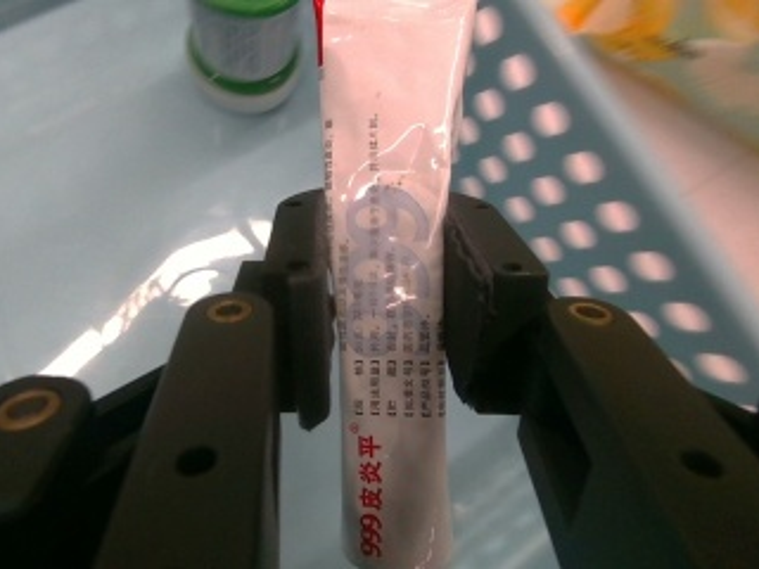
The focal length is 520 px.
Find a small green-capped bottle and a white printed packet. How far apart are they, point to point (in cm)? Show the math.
Small green-capped bottle: pixel (243, 32), depth ≈ 14.8 cm
White printed packet: pixel (392, 53), depth ≈ 8.9 cm
Difference in the image plane ≈ 5.0 cm
Depth difference = 14.8 - 8.9 = 5.9 cm
Distance = √(difference in the image plane² + depth difference²) = √(5.0² + 5.9²) = 7.7 cm
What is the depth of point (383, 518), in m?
0.091
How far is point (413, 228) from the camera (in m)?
0.090
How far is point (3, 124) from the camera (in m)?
0.178
